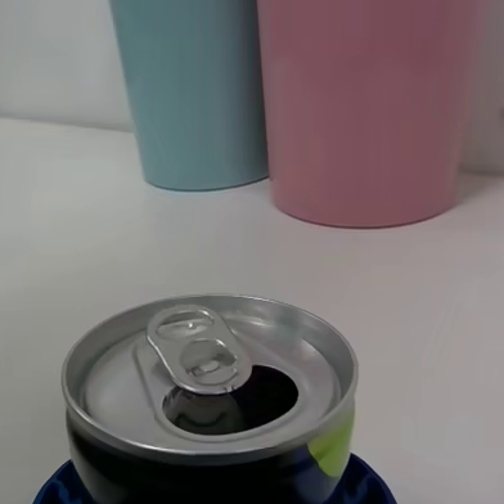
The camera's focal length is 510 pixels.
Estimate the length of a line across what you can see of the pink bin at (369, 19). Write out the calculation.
Physical span ≈ 13.7 cm
Opposite edges: (262, 50), (472, 50)
Apparent span = 472 - 262 = 210 px
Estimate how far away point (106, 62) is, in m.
0.675
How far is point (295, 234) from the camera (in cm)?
37.4
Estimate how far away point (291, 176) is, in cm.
38.4
